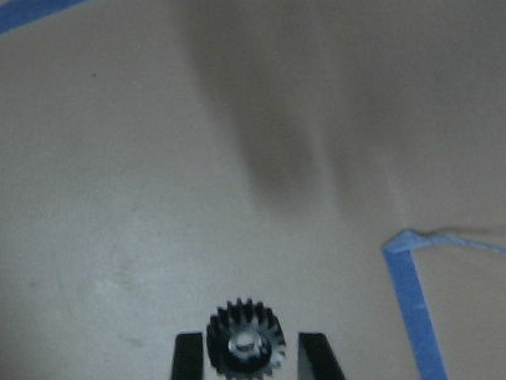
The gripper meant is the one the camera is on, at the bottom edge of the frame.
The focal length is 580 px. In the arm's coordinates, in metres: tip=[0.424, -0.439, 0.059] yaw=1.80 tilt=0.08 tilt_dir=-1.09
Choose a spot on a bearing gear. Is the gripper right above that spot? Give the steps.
Bearing gear: pixel (243, 338)
Spot straight below the gripper: (250, 337)
Error right in the image ≈ -0.003 m
Error up in the image ≈ 0.000 m
Image right, in the arm's axes = (cos(yaw), sin(yaw)) = (cos(1.80), sin(1.80)) = (-0.227, 0.974)
Image up, in the arm's axes = (-sin(yaw), cos(yaw)) = (-0.974, -0.227)
Move = error right × image right + error up × image up = -0.003 × (-0.227, 0.974) + 0.000 × (-0.974, -0.227) = (0.001, -0.003) m
New position = tip + move = (0.424, -0.439) + (0.001, -0.003) = (0.425, -0.442) m
Length of the move = √(0.001² + (-0.003)²) = 0.003 m
Lined up (within 0.02 m)? 0.003 < 0.02, so yes
